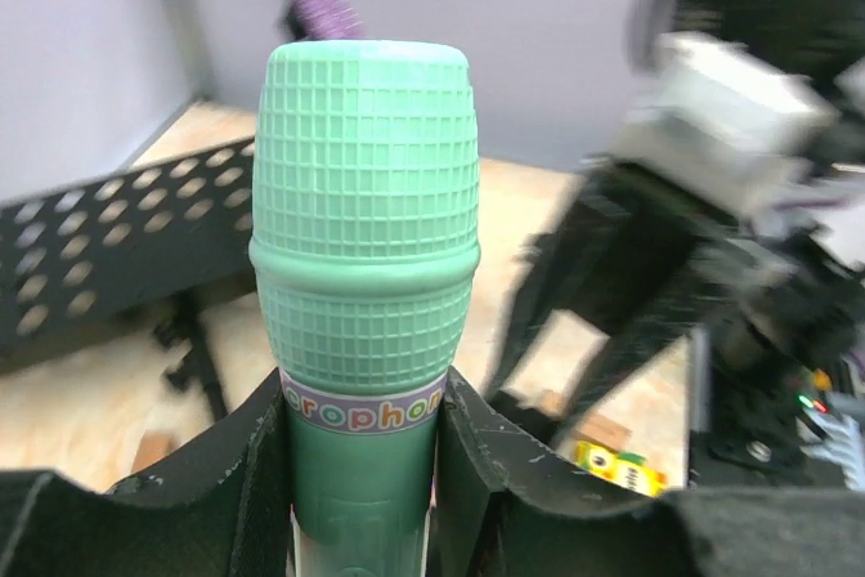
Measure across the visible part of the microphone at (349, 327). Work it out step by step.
Physical span ~ 3.7 cm
Edge pixels: (267, 327), (462, 327)
Apparent span = 462 - 267 = 195 px
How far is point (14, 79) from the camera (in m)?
0.60
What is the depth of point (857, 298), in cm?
37.8
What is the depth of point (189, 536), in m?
0.05
